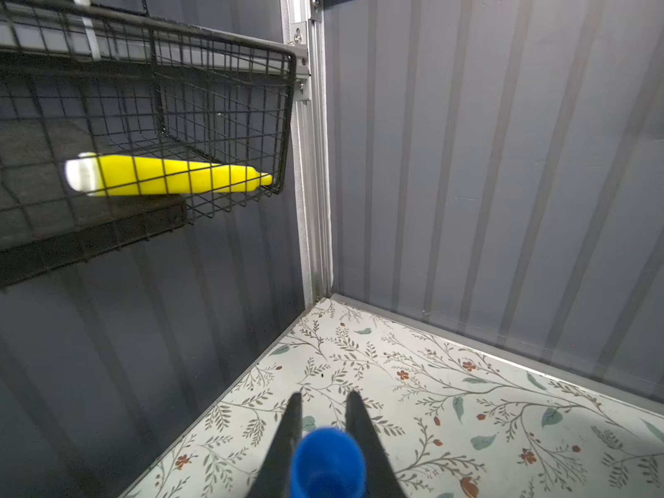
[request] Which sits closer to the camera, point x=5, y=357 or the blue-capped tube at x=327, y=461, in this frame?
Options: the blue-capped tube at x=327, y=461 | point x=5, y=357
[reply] the blue-capped tube at x=327, y=461
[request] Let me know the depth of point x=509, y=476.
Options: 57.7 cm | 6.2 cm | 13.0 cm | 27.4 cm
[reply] 27.4 cm
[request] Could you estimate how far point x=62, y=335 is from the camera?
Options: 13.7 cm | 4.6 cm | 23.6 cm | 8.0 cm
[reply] 23.6 cm
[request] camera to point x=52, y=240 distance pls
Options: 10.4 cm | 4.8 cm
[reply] 10.4 cm
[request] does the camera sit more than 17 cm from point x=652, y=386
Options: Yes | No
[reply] Yes
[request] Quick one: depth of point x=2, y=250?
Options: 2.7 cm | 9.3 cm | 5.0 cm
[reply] 9.3 cm
